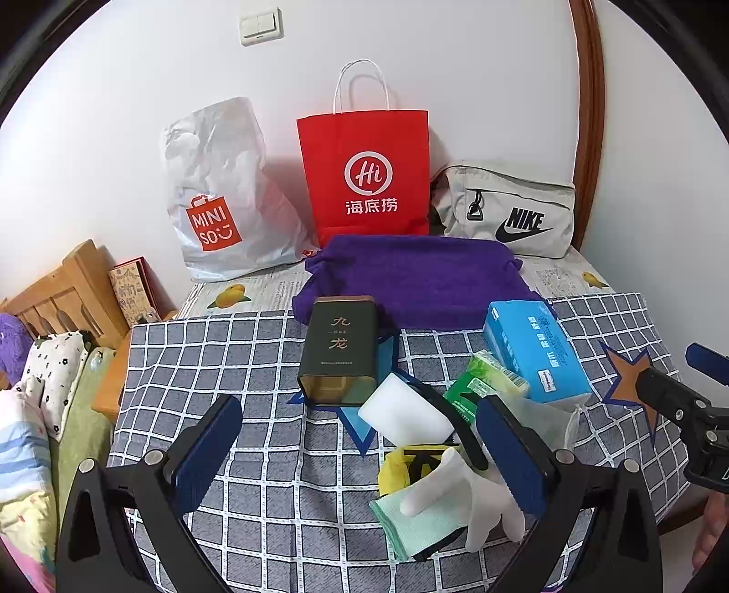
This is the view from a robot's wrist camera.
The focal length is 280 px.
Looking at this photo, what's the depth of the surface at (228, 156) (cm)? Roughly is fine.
35 centimeters

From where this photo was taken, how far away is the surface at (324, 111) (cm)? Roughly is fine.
47 centimeters

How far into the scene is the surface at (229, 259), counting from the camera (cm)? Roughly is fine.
46 centimeters

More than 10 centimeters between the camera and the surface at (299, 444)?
yes

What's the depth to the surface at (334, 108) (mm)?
466 millimeters

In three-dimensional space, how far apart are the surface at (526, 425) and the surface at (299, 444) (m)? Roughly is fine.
0.22 meters

